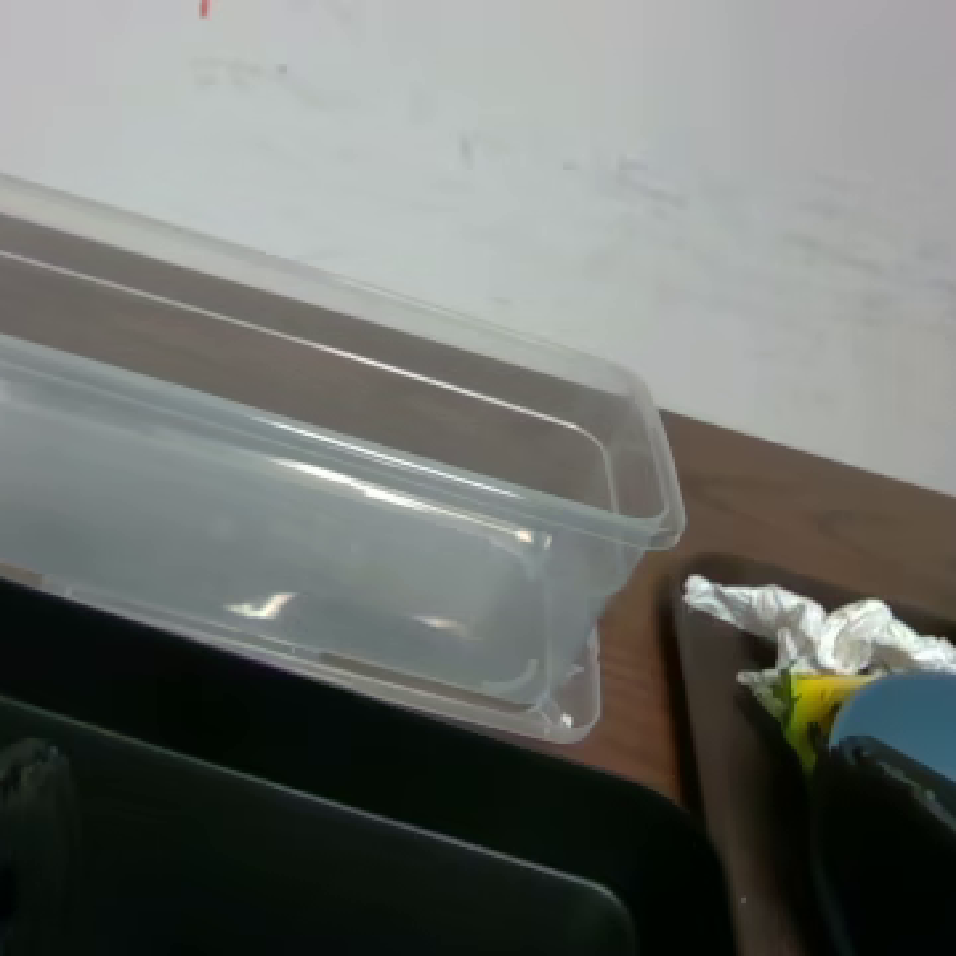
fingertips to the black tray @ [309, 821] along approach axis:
0.12 metres.
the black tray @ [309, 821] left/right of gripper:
Left.
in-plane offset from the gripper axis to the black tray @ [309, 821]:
0.04 metres to the left and 0.14 metres down.
